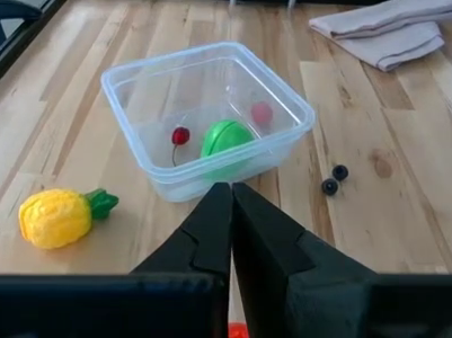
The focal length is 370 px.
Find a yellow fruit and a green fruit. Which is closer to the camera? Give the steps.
Yellow fruit: pixel (59, 212), depth ≈ 29.0 cm
Green fruit: pixel (229, 134), depth ≈ 34.8 cm
Comparison: 29.0 < 34.8
Closer to the camera: yellow fruit
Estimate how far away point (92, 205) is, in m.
0.314
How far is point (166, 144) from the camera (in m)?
0.401
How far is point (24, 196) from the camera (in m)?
0.348
